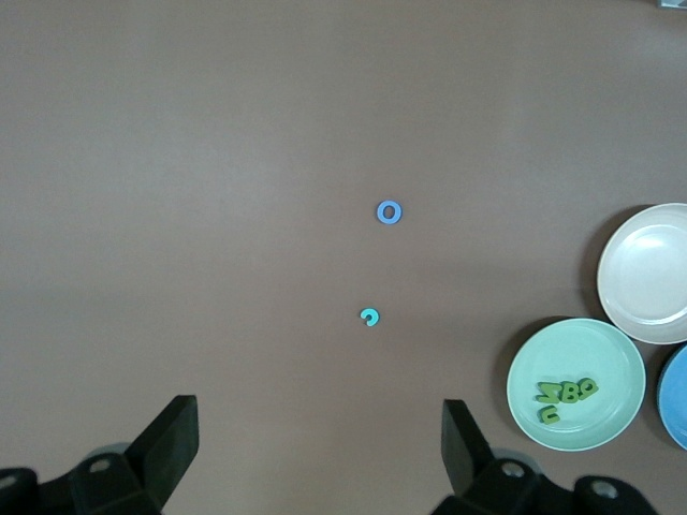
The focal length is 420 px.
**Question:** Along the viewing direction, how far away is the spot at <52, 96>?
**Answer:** 564 millimeters

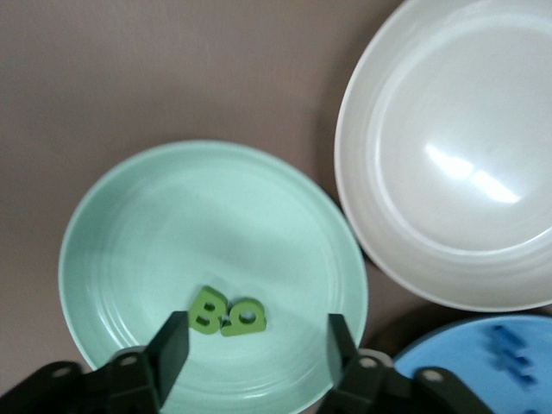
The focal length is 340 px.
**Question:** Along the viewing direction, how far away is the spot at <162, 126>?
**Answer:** 214 millimeters

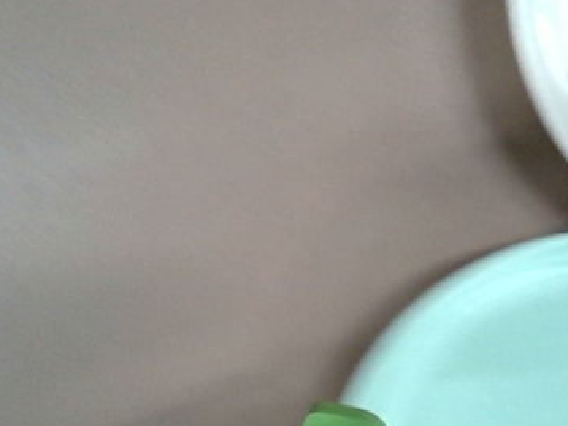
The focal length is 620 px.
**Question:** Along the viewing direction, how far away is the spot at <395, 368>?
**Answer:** 221 millimeters

